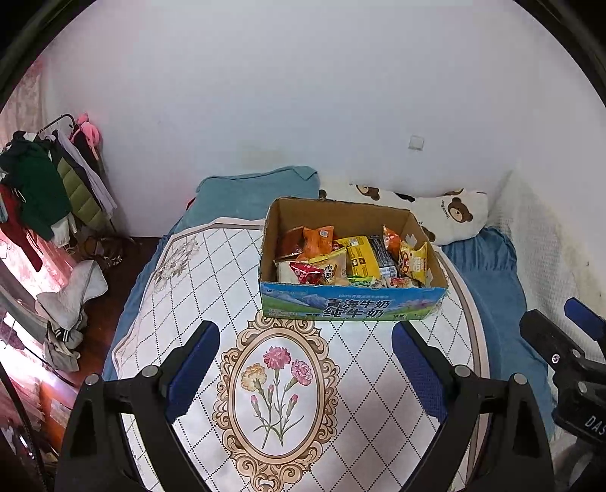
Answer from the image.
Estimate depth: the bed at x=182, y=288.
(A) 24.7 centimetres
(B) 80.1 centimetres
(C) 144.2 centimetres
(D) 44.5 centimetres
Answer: D
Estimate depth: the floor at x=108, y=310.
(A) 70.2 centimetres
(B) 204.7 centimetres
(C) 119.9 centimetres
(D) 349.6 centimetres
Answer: C
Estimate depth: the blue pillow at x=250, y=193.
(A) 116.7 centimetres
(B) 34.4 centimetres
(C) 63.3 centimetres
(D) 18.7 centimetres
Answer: A
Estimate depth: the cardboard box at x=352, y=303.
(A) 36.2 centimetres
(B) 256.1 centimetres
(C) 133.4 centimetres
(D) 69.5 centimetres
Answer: A
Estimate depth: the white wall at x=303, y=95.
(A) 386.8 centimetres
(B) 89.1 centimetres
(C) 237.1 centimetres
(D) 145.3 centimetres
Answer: B
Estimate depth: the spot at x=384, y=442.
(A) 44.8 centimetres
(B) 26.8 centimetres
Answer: B
